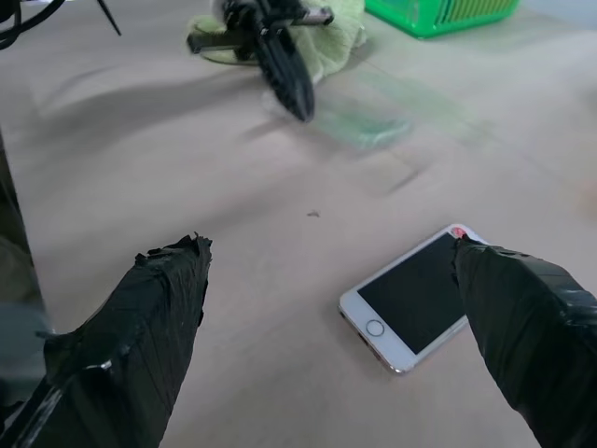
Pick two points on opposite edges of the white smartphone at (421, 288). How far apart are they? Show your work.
Real size ≈ 5.4 cm
Edges: (397, 258), (456, 332)
Size in the image = √((456 - 397)² + (332 - 258)²) = 95 px
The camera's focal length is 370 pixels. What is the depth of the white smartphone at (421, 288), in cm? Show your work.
Distance = focal length × real size / size in the image = 370 × 5.4 / 95 = 21.0 cm
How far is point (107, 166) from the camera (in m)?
0.29
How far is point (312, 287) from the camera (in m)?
0.22
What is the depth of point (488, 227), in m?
0.26
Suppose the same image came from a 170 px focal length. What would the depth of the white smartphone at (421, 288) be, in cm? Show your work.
Distance = focal length × real size / size in the image = 170 × 5.4 / 95 = 9.7 cm
